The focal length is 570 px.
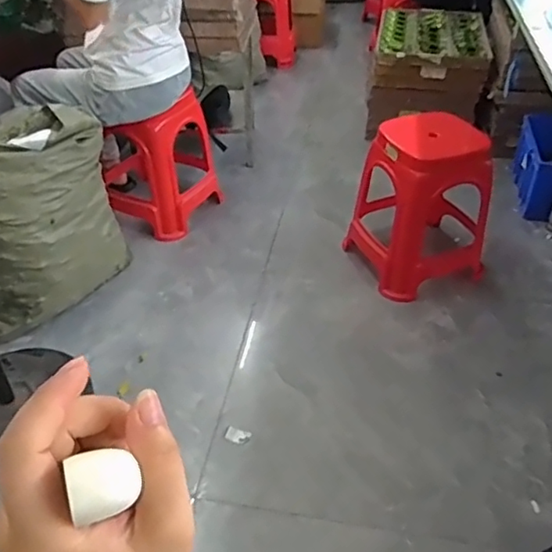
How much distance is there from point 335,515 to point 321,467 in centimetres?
11.1

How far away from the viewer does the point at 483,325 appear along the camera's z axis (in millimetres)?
1647

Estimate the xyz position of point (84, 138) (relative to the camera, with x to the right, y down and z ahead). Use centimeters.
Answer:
(-50.3, -36.0, 150.0)

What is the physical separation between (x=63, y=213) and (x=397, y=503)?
42.33 inches

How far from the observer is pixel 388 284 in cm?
171.2

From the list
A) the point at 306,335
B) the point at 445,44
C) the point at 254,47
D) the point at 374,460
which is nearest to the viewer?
the point at 374,460

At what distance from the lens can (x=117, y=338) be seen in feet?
5.264

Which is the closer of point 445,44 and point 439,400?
point 439,400

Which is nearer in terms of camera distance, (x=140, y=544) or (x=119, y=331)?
(x=140, y=544)

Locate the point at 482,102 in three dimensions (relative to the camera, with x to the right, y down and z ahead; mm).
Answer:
(819, -691, 2274)

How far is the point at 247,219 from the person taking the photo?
2.083 m

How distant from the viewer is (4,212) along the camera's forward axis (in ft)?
4.665

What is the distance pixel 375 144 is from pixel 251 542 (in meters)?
1.123

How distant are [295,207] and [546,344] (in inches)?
38.25

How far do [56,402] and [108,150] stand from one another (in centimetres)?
202.8

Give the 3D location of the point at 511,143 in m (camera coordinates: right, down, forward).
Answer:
(0.962, -0.541, 2.335)

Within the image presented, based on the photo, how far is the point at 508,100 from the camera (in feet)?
6.954

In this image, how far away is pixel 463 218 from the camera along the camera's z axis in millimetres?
1848

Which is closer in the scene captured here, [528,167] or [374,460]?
[374,460]

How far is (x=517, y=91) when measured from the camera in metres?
2.036

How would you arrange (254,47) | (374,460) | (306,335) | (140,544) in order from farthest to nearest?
(254,47), (306,335), (374,460), (140,544)

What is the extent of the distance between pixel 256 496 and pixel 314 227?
0.985 m

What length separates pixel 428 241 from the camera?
2.041 m
